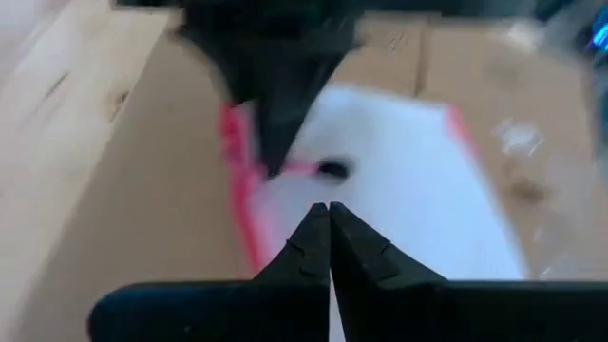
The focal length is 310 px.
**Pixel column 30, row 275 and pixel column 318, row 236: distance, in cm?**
The distance is about 22.7 cm.

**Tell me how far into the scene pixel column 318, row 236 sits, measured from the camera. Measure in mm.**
Its depth is about 80 mm.

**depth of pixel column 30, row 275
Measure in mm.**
202 mm.

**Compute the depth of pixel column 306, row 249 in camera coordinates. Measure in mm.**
Roughly 72 mm from the viewpoint.

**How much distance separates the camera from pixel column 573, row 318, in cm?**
I'd say 3.7 cm.

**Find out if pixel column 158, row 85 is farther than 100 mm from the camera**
Yes.

